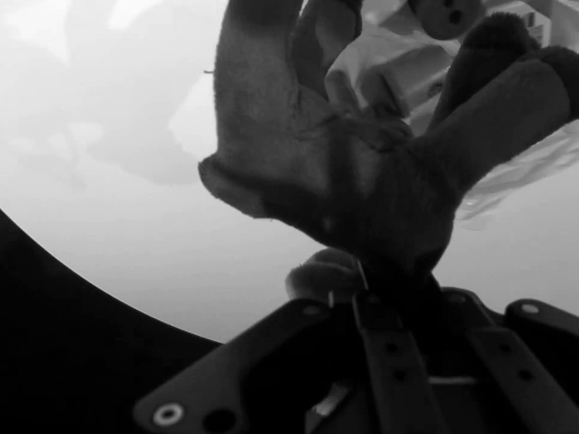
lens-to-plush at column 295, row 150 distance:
13.1 centimetres
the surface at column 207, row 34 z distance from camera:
40.0 centimetres
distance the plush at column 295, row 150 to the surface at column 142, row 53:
34.0 centimetres
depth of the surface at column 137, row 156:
49.3 centimetres
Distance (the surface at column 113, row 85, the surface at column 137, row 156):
8.4 centimetres
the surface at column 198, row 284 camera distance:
64.9 centimetres
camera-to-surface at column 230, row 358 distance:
10.0 centimetres
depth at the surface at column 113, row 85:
43.5 centimetres
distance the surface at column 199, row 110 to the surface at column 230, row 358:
38.7 centimetres
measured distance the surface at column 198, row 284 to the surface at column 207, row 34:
36.6 centimetres
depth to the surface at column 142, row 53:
41.4 centimetres
